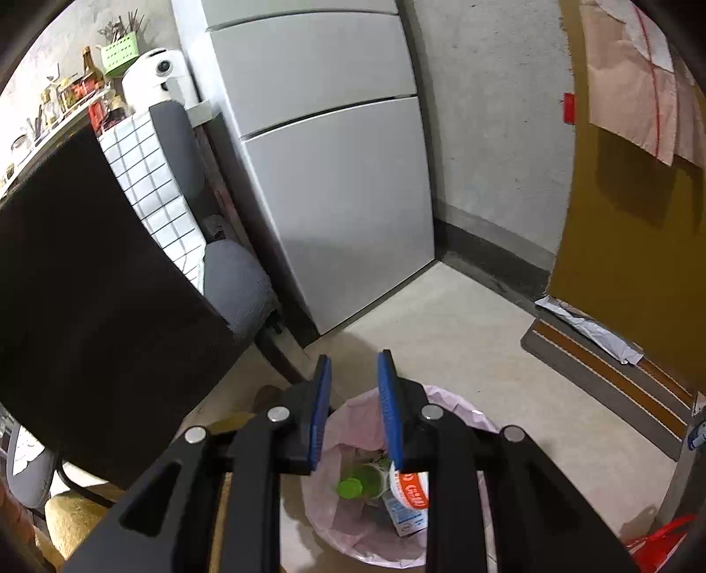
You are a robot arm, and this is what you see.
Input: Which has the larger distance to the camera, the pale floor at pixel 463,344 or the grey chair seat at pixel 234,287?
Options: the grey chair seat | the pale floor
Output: the pale floor
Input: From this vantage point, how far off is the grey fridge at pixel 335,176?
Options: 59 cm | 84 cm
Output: 59 cm
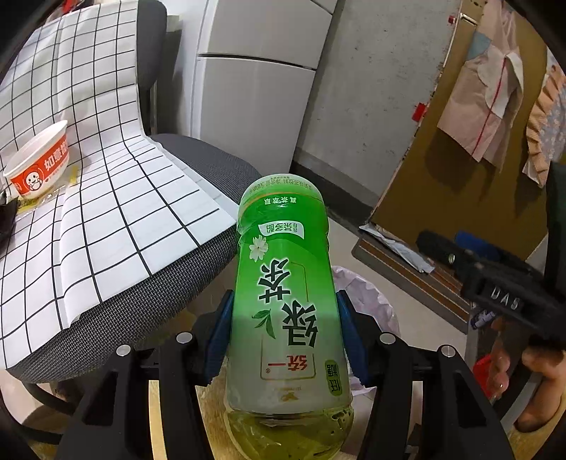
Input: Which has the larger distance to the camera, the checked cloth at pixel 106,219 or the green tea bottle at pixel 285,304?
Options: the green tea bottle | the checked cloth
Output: the checked cloth
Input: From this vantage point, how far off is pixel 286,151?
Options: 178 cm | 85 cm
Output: 85 cm
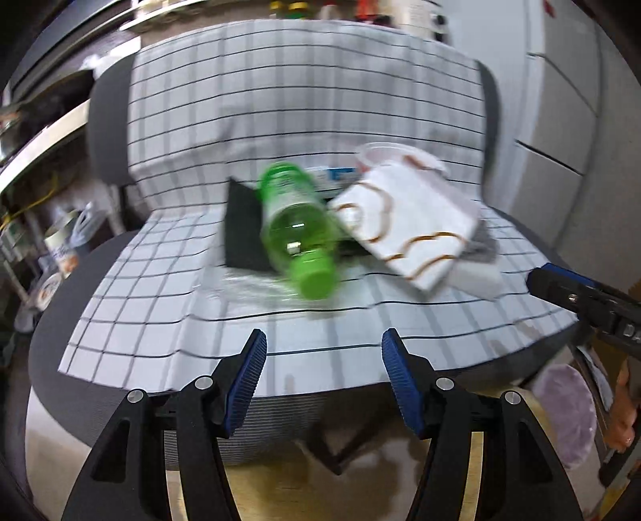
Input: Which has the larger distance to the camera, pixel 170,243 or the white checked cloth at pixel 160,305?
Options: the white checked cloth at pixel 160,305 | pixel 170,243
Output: pixel 170,243
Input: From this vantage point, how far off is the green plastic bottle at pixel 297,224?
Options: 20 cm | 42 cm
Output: 20 cm
